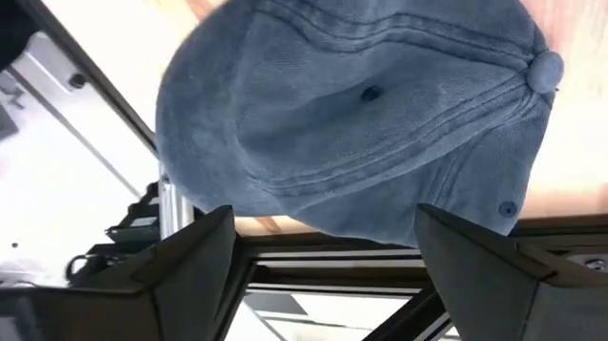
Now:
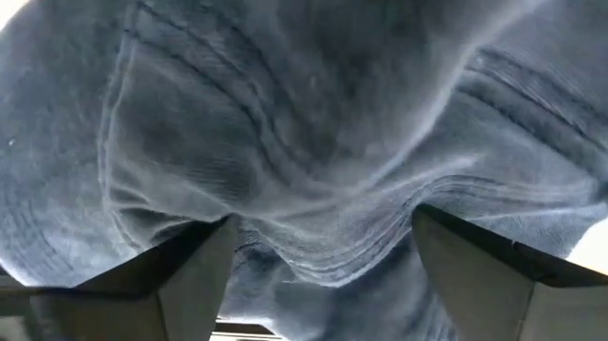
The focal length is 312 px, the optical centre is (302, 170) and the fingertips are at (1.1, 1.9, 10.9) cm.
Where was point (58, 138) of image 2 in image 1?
[216, 67]
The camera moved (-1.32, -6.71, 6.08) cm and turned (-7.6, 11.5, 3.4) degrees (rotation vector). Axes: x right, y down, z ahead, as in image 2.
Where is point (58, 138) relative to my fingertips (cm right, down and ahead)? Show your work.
In image 1: (216, 67)
Lens distortion: small
Corrected for the turn = (216, 67) rotated by (7.6, -11.5, -3.4) degrees = (128, 15)
Shift in y = 15 − 138 = -123 px
Pixels from centre = 15 − 170 = -155 px
Depth = (focal length × move down − pixels from centre × move ahead) / shift = (312 × (-6.71) − (-155) × 6.08) / (-123) = (-2093.52 − (-942.4)) / (-123) = -1151.12 / (-123) = 9.4 cm
Right of the camera = (x − centre x) × depth / focal length = (58 − 302) × 9.4 / 312 = -7.4 cm
Down from the camera = (y − centre y) × depth / focal length = (138 − 170) × 9.4 / 312 = -1.0 cm
Offset = (right, down, depth) − fingertips = (-7.4, -1.0, 9.4) − (1.1, 1.9, 10.9) = (-8.5, -2.9, -1.5) cm
If I closed now, would that point be between the fingertips? no
